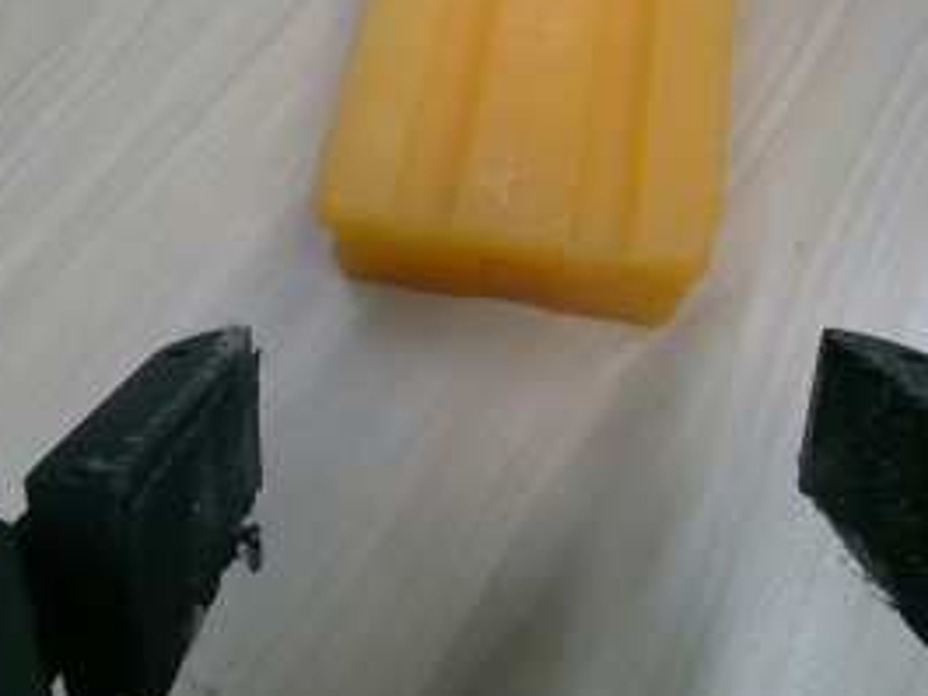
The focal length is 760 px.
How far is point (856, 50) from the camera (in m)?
0.179
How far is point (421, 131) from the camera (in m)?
0.137
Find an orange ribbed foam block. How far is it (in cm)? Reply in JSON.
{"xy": [520, 176], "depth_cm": 13.4}
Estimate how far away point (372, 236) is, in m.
0.136
